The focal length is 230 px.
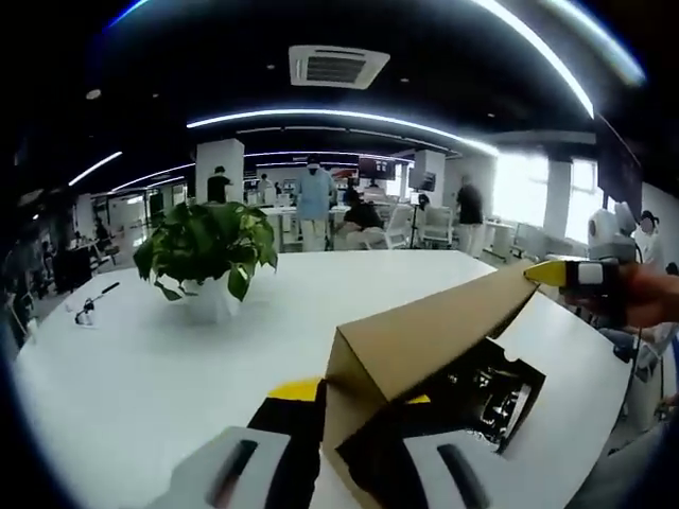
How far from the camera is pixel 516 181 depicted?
337.6 cm

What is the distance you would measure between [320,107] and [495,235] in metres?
4.032

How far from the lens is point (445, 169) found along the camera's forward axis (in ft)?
17.185

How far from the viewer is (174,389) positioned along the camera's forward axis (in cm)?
26.5

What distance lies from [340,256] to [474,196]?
2.902 meters

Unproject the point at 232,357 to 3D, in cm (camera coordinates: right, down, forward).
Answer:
(-22.8, 15.9, 37.3)

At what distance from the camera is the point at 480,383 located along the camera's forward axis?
0.858 feet

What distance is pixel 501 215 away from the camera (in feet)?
12.735

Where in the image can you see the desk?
(159, 392)

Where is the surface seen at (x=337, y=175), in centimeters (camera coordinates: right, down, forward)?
(-31.2, -265.3, 545.8)

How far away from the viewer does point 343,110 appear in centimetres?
304.2

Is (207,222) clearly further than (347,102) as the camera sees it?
No

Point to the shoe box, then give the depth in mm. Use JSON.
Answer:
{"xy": [509, 408], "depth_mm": 197}

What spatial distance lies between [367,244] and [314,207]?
0.811 metres

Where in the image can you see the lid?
(424, 329)

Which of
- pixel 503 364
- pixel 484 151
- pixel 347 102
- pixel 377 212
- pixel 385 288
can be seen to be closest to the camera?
pixel 503 364

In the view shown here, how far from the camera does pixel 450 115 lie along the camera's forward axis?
2.996 m

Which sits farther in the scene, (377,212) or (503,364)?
(377,212)

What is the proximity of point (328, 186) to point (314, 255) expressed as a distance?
6.096ft

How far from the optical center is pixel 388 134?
431.6 centimetres

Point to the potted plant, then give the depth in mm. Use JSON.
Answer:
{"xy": [207, 249], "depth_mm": 367}
